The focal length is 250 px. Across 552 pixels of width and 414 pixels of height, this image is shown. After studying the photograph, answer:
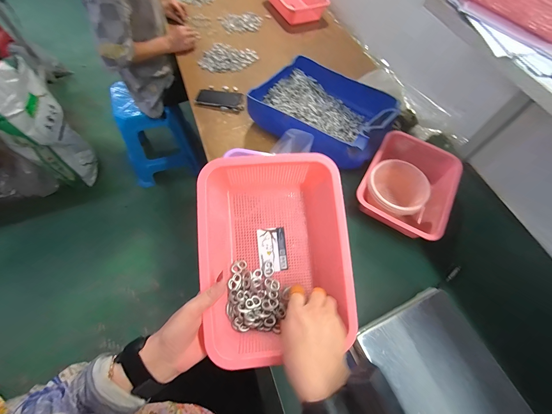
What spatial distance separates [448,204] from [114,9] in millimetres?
1138

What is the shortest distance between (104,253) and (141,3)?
1.264m

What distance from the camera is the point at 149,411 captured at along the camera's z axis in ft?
1.223

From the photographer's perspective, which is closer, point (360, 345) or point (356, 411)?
point (356, 411)

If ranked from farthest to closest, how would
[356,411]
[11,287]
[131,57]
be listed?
[11,287] > [131,57] > [356,411]

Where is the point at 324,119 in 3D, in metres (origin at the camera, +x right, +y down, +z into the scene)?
(0.163, -0.292, 0.839)

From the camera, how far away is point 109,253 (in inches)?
57.87

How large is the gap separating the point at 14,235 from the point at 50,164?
467 mm

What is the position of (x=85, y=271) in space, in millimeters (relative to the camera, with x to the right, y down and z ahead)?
(-1089, 366, 1440)

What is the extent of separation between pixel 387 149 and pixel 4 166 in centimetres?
193.7

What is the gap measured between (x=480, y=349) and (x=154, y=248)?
4.792 ft

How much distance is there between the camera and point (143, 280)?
140.8cm

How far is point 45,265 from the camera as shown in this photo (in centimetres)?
142.0

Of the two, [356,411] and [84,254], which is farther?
[84,254]

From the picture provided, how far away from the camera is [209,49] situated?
101.4 cm

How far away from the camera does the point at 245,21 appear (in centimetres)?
113.6

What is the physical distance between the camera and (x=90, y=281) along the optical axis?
1.420m

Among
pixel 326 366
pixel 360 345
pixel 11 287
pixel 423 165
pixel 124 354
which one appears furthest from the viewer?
pixel 11 287

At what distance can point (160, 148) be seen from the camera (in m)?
1.769

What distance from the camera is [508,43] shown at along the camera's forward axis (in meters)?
0.349

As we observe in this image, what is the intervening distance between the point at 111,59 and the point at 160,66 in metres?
0.242

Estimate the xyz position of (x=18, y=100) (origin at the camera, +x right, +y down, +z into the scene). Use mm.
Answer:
(-1045, -432, 1022)

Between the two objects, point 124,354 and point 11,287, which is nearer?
point 124,354
